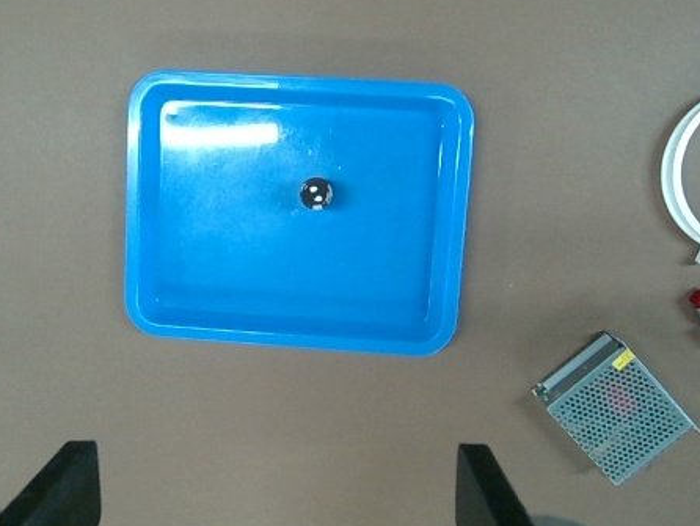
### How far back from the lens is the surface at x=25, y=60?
23.4 in.

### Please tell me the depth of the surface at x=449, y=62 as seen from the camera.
23.6 in.

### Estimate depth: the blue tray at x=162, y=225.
24.4 in.

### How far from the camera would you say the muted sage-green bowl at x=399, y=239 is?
Not in this picture.

